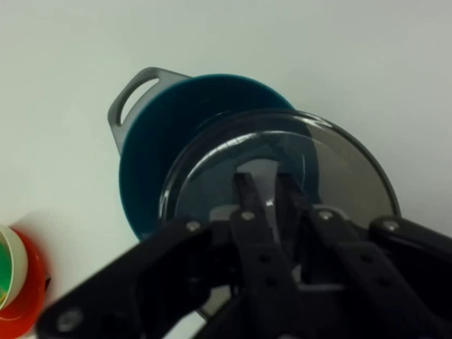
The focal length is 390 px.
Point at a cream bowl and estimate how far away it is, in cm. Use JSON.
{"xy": [19, 259], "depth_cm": 30.9}
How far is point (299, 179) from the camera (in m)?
0.182
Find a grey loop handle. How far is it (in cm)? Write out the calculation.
Pixel: (169, 78)
Edges: (111, 132), (168, 69)
Apparent size = √((168 − 111)² + (132 − 69)²) = 85 px
Real size ≈ 5.1 cm
Depth = focal length × real size ÷ apparent size = 390 × 5.1 ÷ 85 = 23.4 cm
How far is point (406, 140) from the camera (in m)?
0.254
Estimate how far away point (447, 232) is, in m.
0.243
